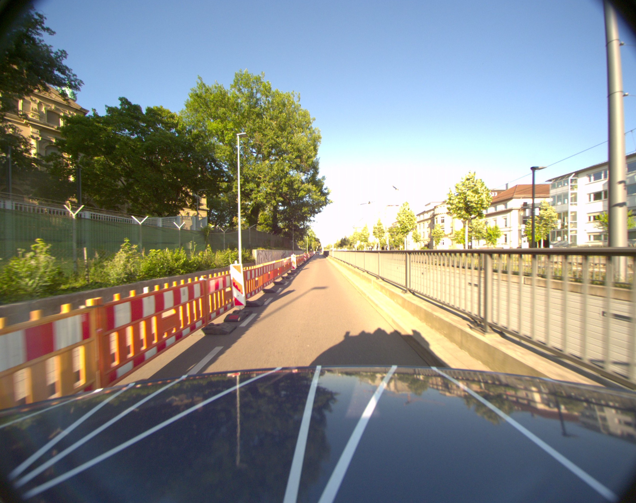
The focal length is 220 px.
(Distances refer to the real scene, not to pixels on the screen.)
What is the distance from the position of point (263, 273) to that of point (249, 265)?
779 centimetres

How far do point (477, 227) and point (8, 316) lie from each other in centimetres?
3932

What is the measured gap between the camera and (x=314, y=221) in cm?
4429

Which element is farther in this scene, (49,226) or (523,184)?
(523,184)

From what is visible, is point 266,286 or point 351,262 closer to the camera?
point 266,286

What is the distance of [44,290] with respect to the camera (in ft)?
14.6

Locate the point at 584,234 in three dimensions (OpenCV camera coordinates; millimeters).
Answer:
(41482, -3044, 34985)

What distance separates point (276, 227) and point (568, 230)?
162ft

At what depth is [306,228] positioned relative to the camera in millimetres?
44344

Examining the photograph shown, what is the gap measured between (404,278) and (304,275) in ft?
33.4

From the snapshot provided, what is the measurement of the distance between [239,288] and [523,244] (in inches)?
2232

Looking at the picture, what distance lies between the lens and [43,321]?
408cm

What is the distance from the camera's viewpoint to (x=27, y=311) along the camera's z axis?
3.92m

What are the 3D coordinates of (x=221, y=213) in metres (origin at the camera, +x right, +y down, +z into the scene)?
(-31.65, -12.99, 71.99)

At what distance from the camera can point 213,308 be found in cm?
483

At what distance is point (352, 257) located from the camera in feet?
45.0

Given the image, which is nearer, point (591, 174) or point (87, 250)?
point (87, 250)

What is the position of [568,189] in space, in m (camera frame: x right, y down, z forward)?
(40.02, -10.28, 35.92)

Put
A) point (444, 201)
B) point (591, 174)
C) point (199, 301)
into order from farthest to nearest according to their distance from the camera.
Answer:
point (591, 174) > point (444, 201) > point (199, 301)

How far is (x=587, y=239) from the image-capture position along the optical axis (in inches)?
1371

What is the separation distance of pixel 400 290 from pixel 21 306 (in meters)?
7.42

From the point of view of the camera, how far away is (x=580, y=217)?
1392 inches

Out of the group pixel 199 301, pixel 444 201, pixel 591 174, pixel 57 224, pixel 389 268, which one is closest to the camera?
pixel 199 301
